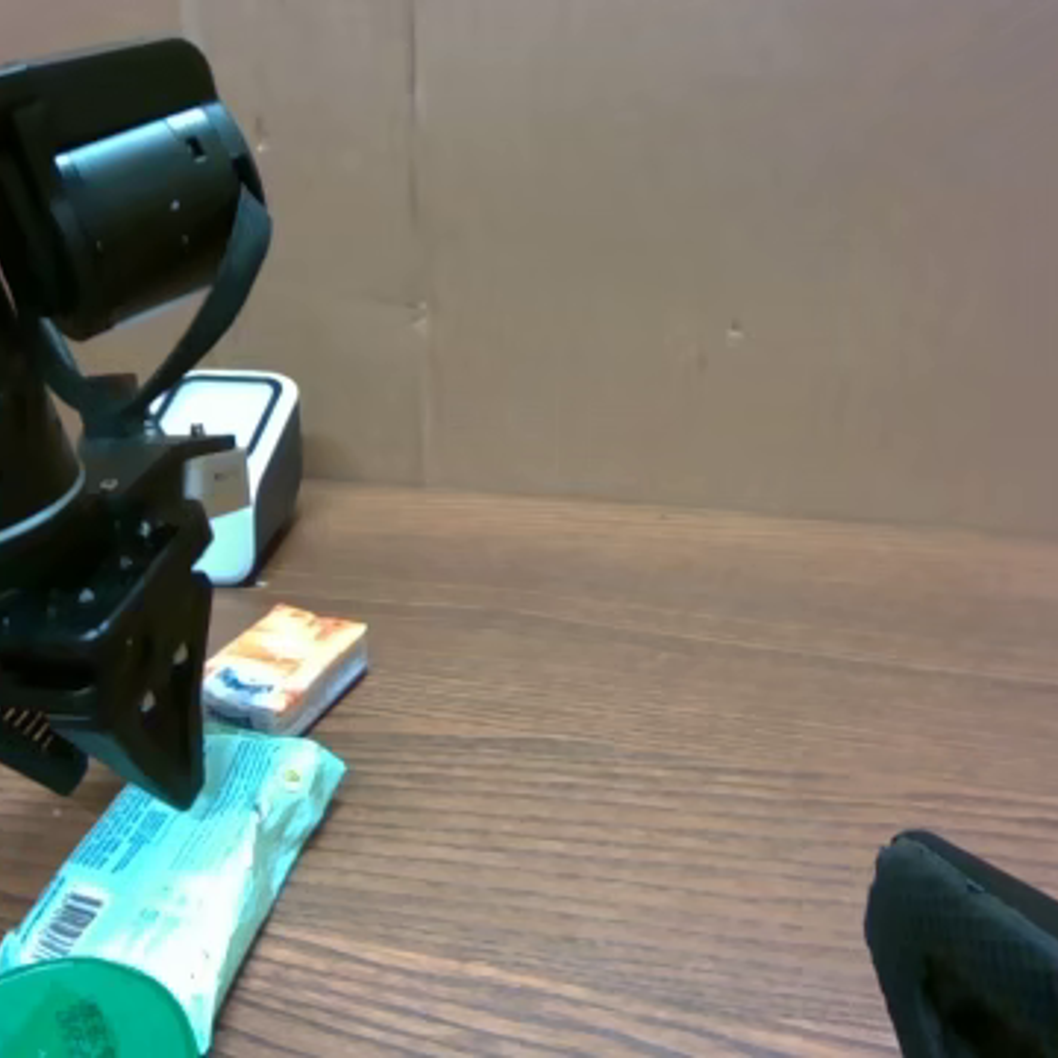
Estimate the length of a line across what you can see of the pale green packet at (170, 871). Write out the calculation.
Real size ~ 6.8 cm
Edges: (91, 832), (265, 918)
Size in pixels = sqrt((265 - 91)**2 + (918 - 832)**2) = 194 px
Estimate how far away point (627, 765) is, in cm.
39.0
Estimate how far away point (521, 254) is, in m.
0.580
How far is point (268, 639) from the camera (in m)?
0.429
